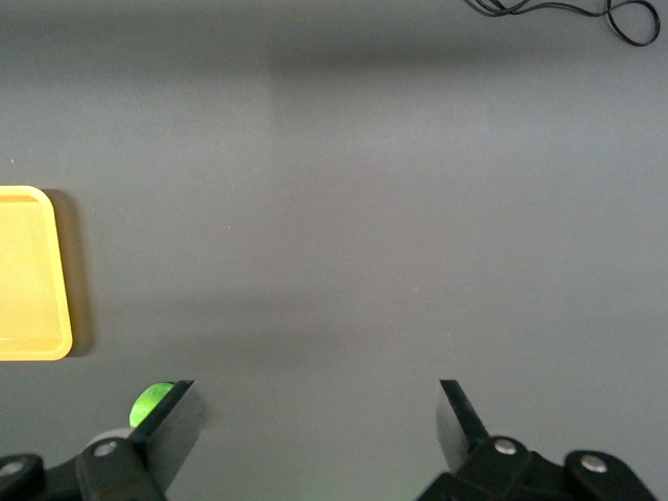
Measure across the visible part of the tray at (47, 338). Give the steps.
Physical span ≈ 26.9 cm
Opposite edges: (37, 188), (37, 360)
Apparent span = 360 − 188 = 172 px
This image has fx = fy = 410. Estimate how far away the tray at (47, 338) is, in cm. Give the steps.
Distance from the camera = focal length × physical span ÷ apparent span = 410 × 26.9 ÷ 172 = 64.1 cm
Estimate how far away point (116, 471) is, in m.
0.095
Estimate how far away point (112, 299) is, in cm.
62.4
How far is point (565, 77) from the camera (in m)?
0.544
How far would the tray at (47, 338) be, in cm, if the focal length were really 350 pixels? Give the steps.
Distance from the camera = focal length × physical span ÷ apparent span = 350 × 26.9 ÷ 172 = 54.7 cm
